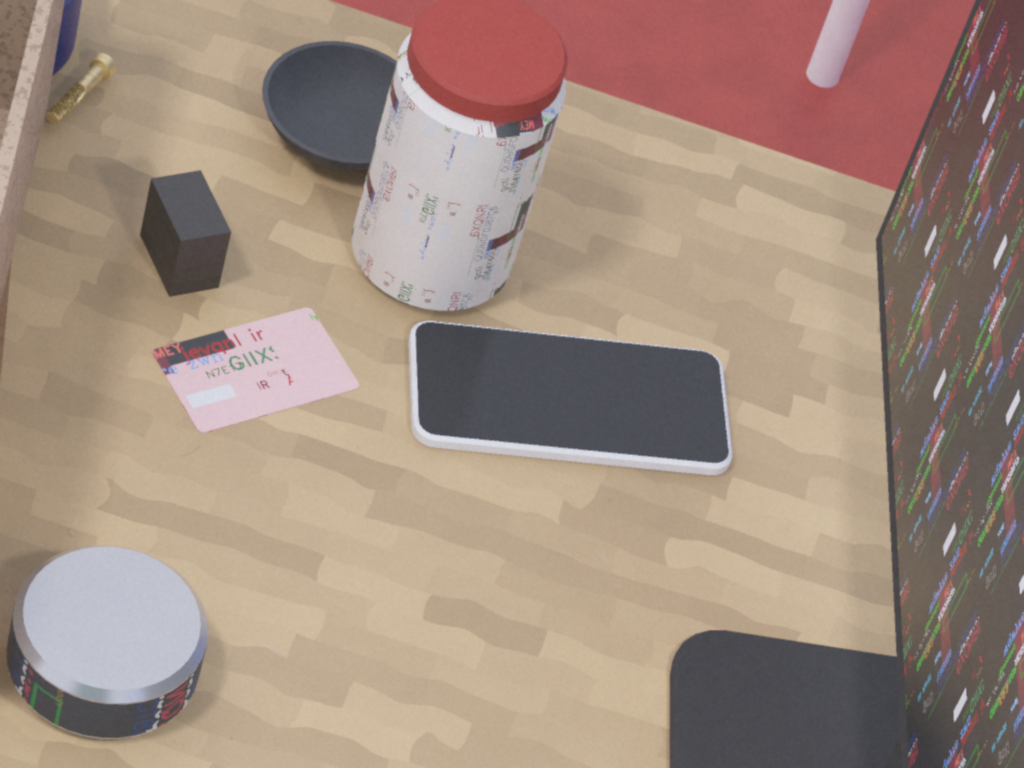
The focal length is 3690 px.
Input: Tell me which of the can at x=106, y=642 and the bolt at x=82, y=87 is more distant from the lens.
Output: The bolt.
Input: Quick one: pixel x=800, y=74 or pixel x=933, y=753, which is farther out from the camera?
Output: Pixel x=800, y=74.
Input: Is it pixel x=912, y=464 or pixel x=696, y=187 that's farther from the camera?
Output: Pixel x=696, y=187.
